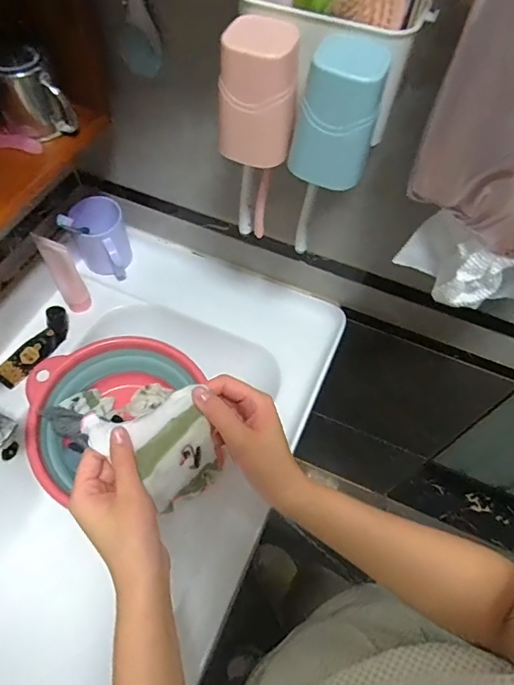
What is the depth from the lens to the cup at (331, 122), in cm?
36.7
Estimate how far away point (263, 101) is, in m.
0.357
